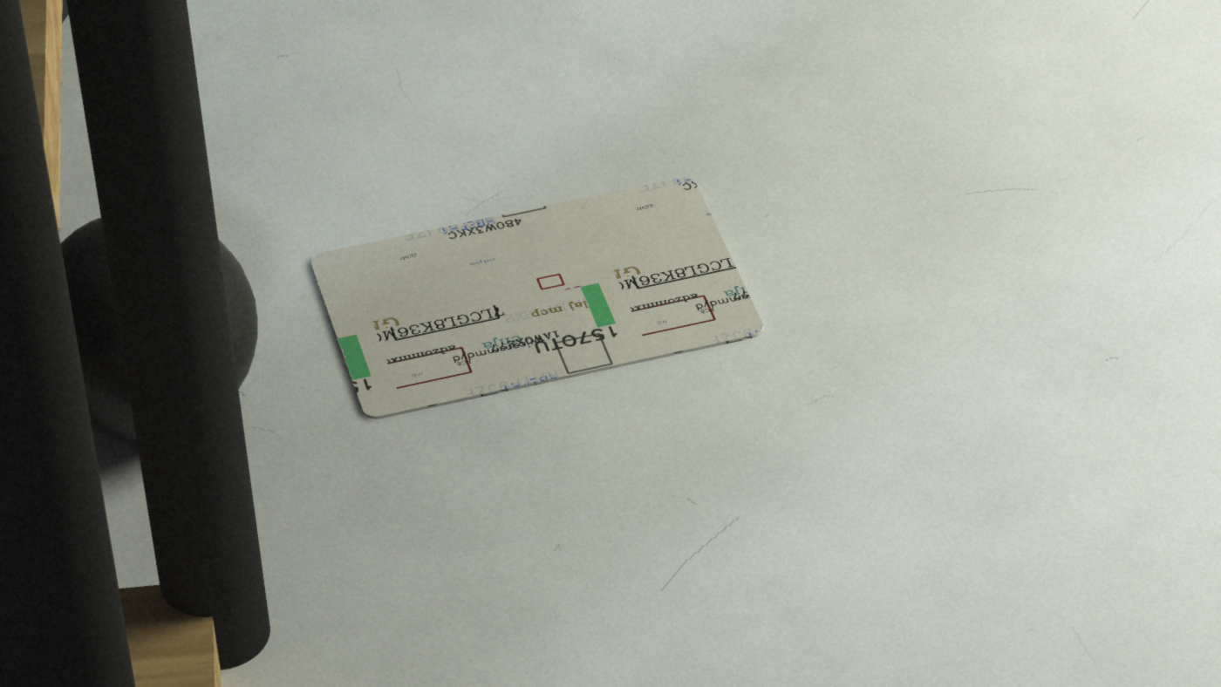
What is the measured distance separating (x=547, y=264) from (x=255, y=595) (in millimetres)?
123

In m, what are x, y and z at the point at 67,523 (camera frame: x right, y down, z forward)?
(-0.054, 0.018, 0.390)

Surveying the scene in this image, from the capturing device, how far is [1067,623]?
2.458ft

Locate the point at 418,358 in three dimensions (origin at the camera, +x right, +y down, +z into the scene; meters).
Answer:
(-0.040, 0.003, 0.811)

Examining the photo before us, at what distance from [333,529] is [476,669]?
4.9 cm

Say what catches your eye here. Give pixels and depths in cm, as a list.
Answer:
- card (533, 297): 82.4 cm

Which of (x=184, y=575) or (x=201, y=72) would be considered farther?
(x=201, y=72)

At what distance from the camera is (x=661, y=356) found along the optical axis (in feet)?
2.655

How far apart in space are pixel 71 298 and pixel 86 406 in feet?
1.257

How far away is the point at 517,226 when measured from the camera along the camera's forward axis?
84.1 cm

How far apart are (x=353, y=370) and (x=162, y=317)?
0.125 m

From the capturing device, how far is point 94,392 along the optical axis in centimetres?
76.9

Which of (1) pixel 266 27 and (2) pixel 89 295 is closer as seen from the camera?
(2) pixel 89 295

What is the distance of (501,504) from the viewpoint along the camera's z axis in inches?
30.66

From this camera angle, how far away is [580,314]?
2.688 feet

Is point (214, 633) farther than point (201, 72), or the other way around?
point (201, 72)

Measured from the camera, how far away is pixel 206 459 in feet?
2.334

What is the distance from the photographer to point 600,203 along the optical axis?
2.775 feet
